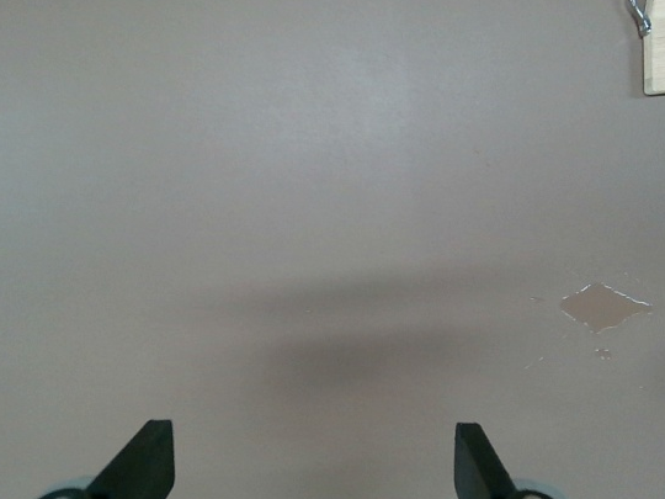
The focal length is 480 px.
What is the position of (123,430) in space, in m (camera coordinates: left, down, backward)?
(0.258, 0.224, -0.592)

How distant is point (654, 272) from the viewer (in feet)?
1.72

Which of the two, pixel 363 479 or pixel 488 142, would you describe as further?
pixel 363 479

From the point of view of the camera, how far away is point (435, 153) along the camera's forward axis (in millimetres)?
521

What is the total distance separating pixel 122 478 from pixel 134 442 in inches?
0.70

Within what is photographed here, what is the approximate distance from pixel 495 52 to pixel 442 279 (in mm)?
251

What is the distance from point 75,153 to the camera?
54.7cm

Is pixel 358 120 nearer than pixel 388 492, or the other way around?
pixel 358 120

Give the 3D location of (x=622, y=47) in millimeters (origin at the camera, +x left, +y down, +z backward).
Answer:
(-307, -214, -494)

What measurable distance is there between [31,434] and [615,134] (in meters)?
0.78

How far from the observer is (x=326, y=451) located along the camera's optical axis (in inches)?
22.79

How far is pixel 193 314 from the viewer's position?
56.5 centimetres

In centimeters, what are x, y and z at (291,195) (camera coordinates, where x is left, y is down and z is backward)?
(4.6, -6.1, -53.8)

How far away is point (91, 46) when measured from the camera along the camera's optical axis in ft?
1.74

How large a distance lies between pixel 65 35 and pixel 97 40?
1.42 inches

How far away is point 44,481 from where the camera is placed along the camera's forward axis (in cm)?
60.9

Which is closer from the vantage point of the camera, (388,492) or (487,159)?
(487,159)

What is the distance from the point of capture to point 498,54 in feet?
1.65

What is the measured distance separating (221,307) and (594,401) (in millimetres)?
453

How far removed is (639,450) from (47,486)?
734 mm

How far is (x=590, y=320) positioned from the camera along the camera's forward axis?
53.6cm
